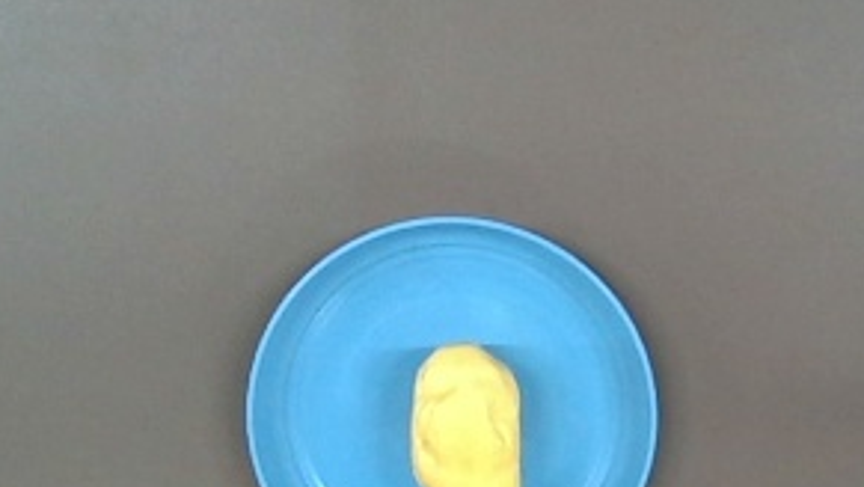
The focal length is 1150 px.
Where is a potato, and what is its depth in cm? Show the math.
Location: (467, 440)
Opposite edges: (411, 438), (521, 438)
Size in the image = 521 − 411 = 110 px
Actual size ≈ 5.1 cm
Depth = focal length × actual size ÷ size in the image = 1150 × 5.1 ÷ 110 = 53.3 cm
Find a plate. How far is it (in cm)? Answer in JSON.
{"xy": [319, 411], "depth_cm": 57.1}
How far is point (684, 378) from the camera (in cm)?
57.4
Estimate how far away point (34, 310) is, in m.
0.563
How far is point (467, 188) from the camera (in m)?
0.554
